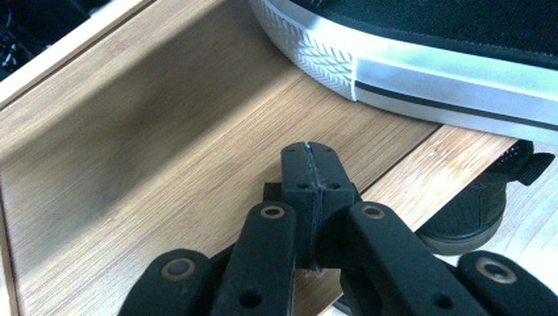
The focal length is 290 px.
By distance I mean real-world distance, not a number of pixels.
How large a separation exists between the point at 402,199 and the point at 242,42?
0.116 metres

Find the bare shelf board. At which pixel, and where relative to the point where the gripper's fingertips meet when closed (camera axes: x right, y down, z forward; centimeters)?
[163, 132], offset (-6.8, -2.1, 3.0)

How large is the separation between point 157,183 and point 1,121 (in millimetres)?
133

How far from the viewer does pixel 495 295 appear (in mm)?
49

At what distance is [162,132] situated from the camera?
0.472 feet

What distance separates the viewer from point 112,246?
12.3 cm

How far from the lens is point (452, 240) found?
217mm

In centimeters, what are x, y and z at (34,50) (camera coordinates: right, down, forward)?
(-102.9, -45.4, 119.5)

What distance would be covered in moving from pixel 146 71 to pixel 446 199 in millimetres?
165

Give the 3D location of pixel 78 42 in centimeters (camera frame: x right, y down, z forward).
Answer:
(-13.3, -7.7, 18.8)

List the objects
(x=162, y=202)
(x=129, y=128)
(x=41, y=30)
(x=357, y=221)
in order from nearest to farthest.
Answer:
(x=357, y=221) → (x=162, y=202) → (x=129, y=128) → (x=41, y=30)

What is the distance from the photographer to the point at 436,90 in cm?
9.5

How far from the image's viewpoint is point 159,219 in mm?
124

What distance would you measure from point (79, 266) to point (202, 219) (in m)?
0.059

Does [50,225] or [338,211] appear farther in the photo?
[50,225]

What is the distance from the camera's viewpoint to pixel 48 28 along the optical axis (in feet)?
3.845

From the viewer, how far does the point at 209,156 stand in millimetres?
131

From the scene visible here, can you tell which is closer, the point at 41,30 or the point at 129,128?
the point at 129,128
